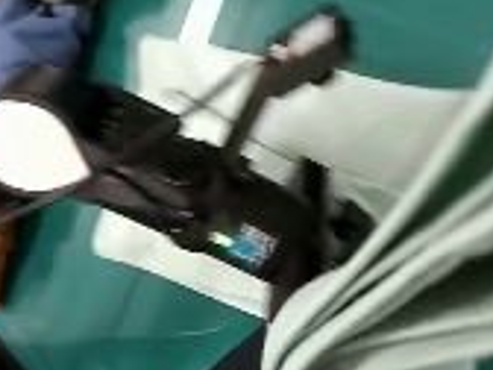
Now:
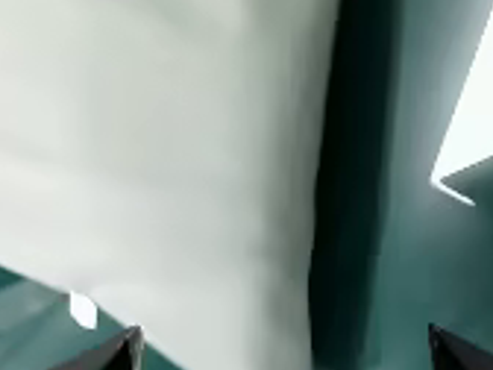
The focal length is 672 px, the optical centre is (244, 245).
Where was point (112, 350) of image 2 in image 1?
on the gripper
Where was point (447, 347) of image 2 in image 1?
on the gripper
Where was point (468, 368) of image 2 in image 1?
on the gripper
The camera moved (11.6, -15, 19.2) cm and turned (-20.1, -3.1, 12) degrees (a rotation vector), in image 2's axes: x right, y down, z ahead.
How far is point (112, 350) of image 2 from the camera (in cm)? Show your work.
Same point in image 1: it moves with the camera, so can't triangulate
Estimated depth ≈ 14.8 cm
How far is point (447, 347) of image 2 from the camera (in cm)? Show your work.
Same point in image 1: it moves with the camera, so can't triangulate
Estimated depth ≈ 15.1 cm
